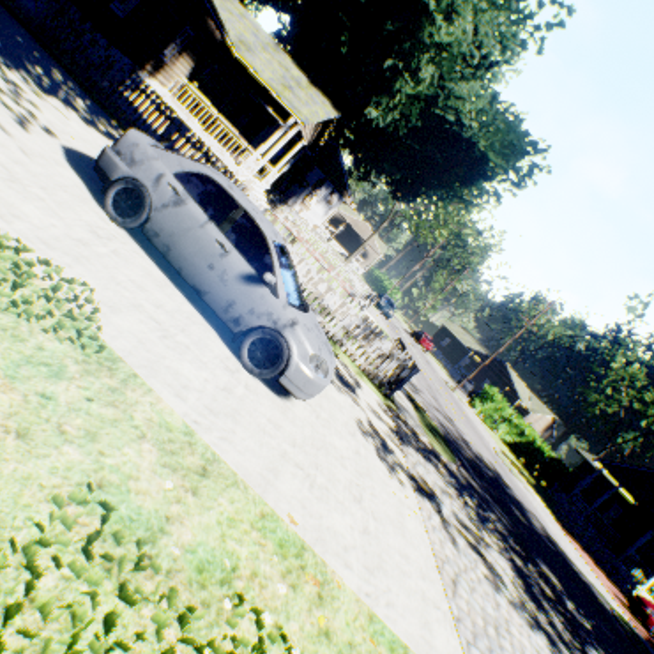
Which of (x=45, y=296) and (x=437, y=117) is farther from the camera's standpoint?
(x=437, y=117)

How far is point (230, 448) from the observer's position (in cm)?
589

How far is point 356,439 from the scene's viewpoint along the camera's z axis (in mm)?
10375

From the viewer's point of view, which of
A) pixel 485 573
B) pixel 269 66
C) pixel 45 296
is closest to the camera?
pixel 45 296

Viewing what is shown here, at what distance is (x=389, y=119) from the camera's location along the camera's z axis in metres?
29.8

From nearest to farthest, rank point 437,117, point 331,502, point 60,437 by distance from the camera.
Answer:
point 60,437 < point 331,502 < point 437,117

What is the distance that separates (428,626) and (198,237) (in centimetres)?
576

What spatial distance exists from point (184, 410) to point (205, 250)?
3.12 meters

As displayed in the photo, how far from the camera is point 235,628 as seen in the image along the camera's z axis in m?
3.92

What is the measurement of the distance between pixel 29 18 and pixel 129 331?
13.9 m

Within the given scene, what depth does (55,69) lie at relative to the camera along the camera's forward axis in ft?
44.3

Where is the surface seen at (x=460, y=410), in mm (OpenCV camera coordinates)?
(9051, 5647, 39250)

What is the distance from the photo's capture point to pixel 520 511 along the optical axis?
22.8 metres

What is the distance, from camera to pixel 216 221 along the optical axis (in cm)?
816

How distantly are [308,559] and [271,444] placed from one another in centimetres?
166

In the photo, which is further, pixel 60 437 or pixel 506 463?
pixel 506 463

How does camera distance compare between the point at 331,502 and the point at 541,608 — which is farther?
the point at 541,608

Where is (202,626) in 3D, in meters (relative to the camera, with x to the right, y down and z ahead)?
(-0.80, 1.89, 3.67)

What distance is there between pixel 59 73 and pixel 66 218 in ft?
29.4

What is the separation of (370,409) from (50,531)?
10.7 metres

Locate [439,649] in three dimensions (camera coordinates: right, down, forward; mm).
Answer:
(1219, 3522, 6441)

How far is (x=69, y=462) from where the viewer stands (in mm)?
3760

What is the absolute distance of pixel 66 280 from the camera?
219 inches
